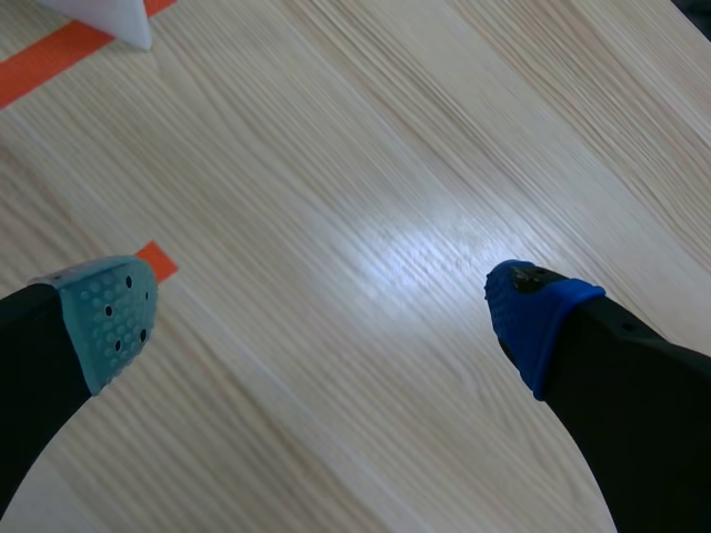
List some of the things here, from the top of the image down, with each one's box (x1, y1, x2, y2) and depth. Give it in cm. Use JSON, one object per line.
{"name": "orange tape strip", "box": [0, 0, 176, 109], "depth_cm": 21.5}
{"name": "orange tape strip", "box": [136, 241, 178, 283], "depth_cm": 21.4}

